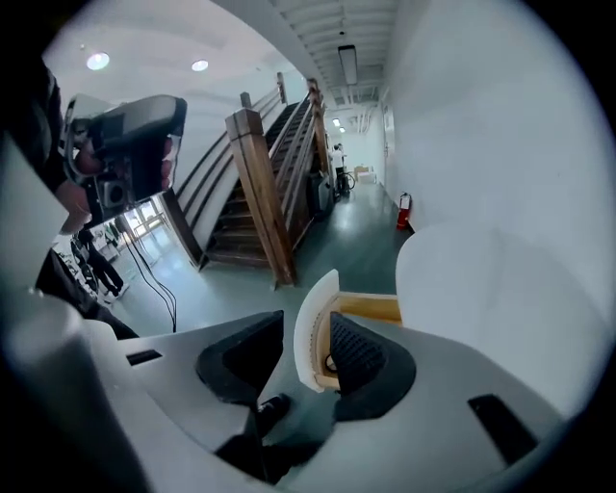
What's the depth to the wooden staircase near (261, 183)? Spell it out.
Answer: seventy-nine centimetres
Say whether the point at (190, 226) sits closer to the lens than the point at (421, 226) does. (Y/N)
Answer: N
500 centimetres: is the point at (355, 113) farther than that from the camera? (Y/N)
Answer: N
